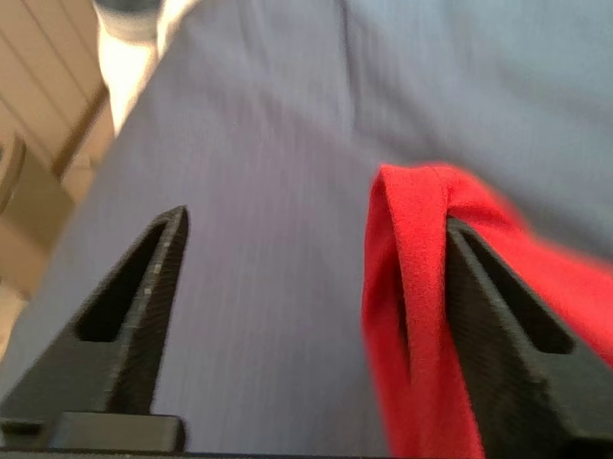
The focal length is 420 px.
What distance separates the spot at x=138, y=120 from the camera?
26.9 centimeters
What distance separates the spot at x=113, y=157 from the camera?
25.3 centimeters
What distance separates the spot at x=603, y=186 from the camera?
19.9 centimeters
